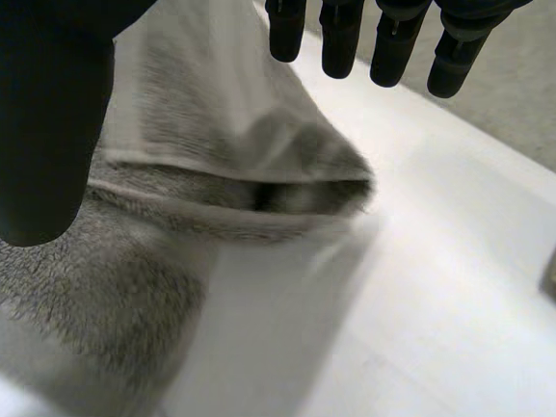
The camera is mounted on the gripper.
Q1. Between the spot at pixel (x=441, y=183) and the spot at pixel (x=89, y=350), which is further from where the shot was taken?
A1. the spot at pixel (x=441, y=183)

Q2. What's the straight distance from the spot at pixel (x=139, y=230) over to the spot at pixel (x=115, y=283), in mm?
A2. ~34 millimetres

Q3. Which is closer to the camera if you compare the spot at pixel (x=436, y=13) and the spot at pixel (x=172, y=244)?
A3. Closer: the spot at pixel (x=172, y=244)

